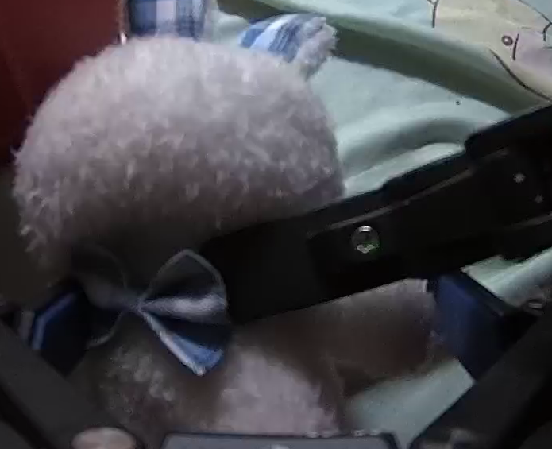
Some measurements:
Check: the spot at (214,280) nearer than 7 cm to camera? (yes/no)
no
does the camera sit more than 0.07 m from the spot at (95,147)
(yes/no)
yes
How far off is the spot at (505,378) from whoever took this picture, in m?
The camera is 0.078 m from the spot at (505,378).
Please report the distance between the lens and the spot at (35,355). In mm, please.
Roughly 83 mm from the viewpoint.
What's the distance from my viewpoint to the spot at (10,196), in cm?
Looks like 21.6 cm.
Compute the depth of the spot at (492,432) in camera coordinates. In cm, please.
Looks like 6.7 cm.
